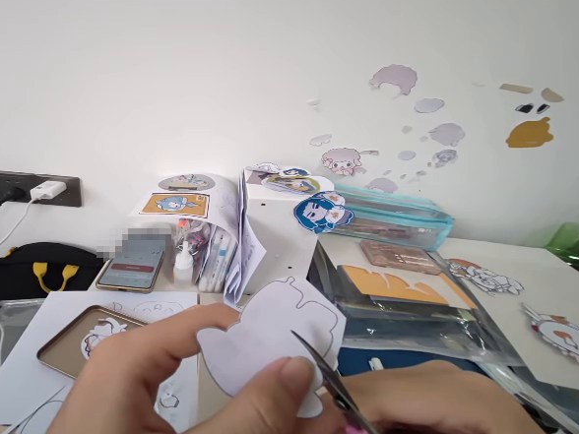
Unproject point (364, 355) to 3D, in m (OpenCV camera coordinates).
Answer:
(0.079, 0.214, 0.440)

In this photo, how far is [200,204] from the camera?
0.42m

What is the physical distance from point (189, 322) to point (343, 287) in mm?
370

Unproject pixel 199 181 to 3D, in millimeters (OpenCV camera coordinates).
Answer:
(-149, -77, 502)

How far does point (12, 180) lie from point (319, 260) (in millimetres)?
605

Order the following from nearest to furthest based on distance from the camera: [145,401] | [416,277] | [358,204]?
1. [145,401]
2. [416,277]
3. [358,204]

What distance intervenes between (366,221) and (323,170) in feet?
0.44

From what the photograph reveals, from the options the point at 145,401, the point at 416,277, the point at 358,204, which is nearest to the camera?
the point at 145,401

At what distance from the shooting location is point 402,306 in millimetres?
458

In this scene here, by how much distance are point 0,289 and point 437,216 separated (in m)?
0.85

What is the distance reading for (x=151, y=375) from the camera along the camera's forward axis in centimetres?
9.8

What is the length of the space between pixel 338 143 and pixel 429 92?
0.16 metres

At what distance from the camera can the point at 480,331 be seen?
48.1cm

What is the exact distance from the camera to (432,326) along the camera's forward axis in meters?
0.45

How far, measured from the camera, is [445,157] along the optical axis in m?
0.63

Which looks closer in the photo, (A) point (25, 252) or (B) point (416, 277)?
(B) point (416, 277)

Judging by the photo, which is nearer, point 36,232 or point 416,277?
point 416,277

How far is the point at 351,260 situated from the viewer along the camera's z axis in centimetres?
51.3

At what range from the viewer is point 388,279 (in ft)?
1.62

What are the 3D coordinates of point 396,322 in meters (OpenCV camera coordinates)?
(0.116, 0.161, 0.442)

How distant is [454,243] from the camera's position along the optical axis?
2.291ft

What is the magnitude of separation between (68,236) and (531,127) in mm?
899
